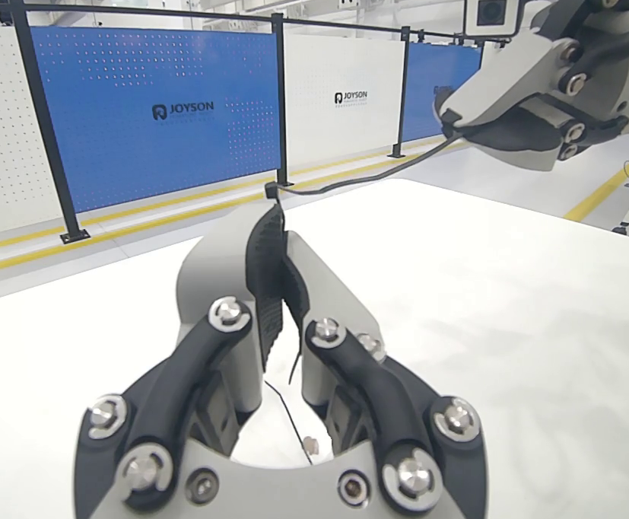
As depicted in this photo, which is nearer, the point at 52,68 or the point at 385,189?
the point at 385,189

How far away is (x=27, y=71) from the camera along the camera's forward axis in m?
1.384

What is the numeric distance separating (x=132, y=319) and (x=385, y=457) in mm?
348

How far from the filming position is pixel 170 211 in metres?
2.258

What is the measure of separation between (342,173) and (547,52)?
9.627 ft

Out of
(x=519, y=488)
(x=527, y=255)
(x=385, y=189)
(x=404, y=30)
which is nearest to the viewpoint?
(x=519, y=488)

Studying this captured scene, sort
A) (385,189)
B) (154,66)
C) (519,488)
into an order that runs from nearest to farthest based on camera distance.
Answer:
(519,488), (385,189), (154,66)

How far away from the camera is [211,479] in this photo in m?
0.064

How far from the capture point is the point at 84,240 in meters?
1.872

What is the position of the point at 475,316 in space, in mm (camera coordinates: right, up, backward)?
(154, -55, -372)

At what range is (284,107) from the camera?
8.073 feet

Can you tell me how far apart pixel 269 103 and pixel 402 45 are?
4.750 ft

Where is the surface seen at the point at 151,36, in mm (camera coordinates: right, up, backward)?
(-831, 1149, -1692)

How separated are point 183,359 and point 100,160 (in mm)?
2096

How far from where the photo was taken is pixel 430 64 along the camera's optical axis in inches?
130.30

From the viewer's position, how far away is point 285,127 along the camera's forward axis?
8.239ft

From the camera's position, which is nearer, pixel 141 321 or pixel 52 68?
pixel 141 321

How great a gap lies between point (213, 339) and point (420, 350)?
0.278 meters

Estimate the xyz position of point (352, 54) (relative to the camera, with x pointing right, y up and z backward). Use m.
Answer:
(0.293, 1.544, -2.670)

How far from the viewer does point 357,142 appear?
3108 millimetres

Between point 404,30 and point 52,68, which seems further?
point 404,30

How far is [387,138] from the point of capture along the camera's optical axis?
3332 millimetres

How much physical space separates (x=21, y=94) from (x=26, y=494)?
1.881 meters
